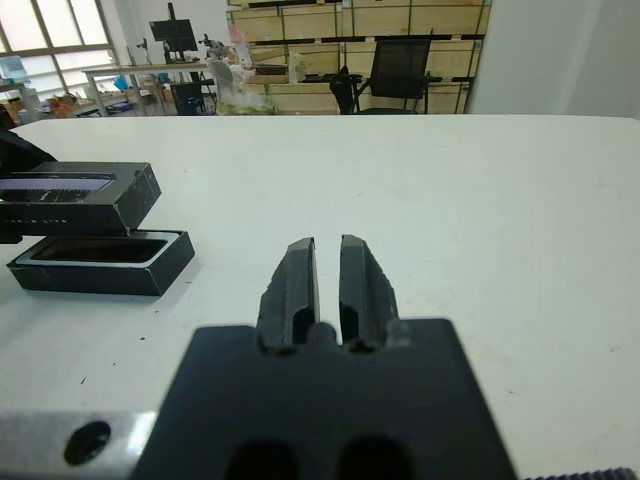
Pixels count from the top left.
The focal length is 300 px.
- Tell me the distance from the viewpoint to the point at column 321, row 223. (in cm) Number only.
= 26.7
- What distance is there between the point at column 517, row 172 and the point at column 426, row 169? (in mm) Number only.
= 105
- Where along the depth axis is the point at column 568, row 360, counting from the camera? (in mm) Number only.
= 143
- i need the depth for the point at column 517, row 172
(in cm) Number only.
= 35.4
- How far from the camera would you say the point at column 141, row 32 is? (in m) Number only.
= 3.304
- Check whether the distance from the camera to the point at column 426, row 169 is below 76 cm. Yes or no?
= Yes.
